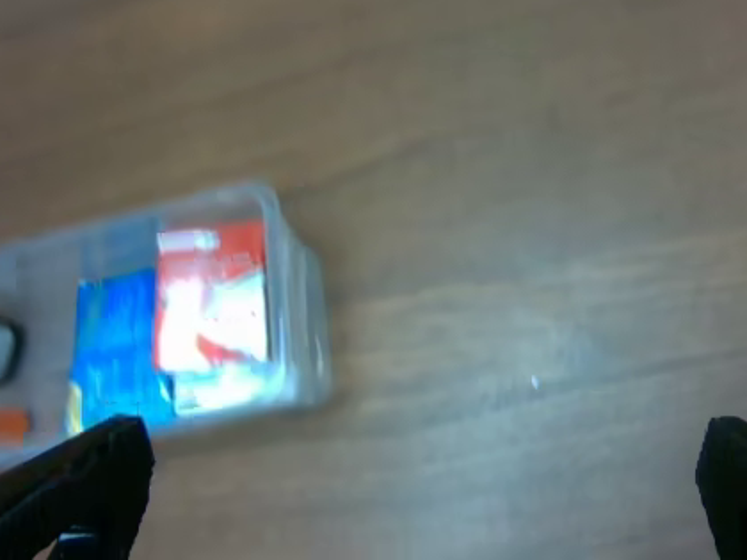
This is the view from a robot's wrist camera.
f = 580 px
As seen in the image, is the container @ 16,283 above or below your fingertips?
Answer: above
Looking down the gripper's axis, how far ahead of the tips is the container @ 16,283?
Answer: about 11.5 in
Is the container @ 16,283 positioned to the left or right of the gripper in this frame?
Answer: left
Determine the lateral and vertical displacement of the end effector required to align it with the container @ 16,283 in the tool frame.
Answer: left: 11.5 in, down: 5.2 in
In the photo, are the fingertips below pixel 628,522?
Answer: no
